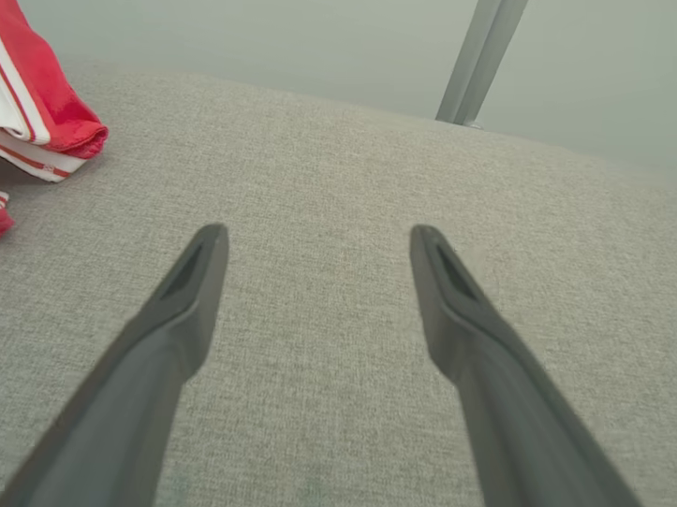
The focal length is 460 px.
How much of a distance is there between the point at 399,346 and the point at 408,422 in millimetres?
33

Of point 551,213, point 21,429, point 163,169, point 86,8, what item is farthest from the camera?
point 86,8

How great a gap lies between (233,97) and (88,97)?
10.3 centimetres

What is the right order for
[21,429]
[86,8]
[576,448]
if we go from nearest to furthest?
[576,448]
[21,429]
[86,8]

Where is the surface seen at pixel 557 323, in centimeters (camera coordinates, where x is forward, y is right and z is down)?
(23.9, 10.8, 3.4)

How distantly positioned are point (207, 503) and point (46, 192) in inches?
6.81

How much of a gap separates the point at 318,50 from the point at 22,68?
0.481 meters

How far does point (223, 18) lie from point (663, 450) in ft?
2.034

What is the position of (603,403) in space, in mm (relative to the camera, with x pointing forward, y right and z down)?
(211, 114, 65)

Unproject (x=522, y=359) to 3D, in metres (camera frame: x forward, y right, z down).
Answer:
(0.079, 0.030, 0.017)

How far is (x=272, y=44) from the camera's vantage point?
0.613m

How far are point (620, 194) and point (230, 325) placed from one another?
0.996ft

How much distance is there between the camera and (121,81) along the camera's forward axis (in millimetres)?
321

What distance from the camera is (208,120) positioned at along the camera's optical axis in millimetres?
308

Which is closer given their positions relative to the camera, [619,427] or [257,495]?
[257,495]

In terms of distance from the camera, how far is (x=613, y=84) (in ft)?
2.213

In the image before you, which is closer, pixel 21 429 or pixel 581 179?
pixel 21 429

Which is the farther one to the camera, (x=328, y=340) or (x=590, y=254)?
(x=590, y=254)

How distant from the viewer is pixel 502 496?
6.9cm

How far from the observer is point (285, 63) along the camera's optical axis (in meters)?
0.636

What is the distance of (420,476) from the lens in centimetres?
17.2

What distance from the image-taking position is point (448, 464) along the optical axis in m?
0.177

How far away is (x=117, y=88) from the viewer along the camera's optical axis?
31.4 cm
